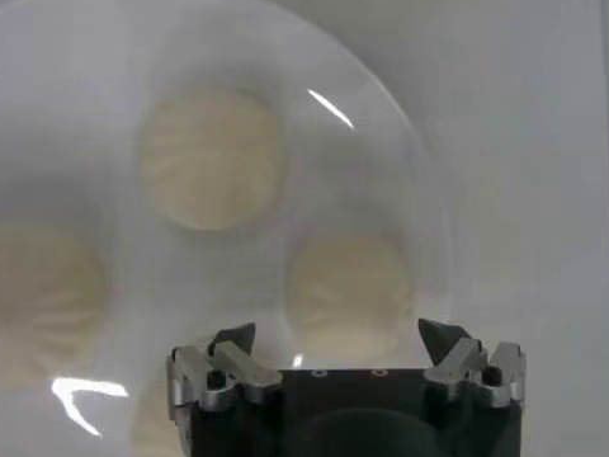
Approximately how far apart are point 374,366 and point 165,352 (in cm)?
13.0

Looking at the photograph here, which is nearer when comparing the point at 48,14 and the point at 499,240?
the point at 48,14

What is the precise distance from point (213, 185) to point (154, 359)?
10.4cm

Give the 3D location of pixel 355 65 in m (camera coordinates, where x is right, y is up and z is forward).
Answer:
(0.030, 0.095, 0.244)

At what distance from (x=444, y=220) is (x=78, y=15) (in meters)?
0.232

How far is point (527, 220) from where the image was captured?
312 millimetres

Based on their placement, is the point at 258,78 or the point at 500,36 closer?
the point at 258,78

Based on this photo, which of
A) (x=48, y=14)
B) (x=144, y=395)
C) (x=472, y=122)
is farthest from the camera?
(x=472, y=122)

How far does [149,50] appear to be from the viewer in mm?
226

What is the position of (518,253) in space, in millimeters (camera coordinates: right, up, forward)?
(162, -19, 310)

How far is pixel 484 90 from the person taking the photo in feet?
0.991

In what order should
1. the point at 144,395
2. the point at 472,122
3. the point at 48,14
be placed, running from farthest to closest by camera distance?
the point at 472,122, the point at 144,395, the point at 48,14

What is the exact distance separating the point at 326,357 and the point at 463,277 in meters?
0.115

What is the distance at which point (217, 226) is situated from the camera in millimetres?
246

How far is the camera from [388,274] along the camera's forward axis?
0.269 m

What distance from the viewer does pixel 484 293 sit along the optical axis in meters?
0.301

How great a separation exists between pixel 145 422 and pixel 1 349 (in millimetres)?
81

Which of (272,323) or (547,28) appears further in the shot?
(547,28)

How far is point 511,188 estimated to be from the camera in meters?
0.308

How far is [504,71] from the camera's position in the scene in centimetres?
30.7

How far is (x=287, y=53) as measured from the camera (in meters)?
0.240

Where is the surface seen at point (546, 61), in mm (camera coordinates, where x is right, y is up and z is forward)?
(188, 130, 317)

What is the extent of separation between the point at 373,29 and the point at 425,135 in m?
0.078
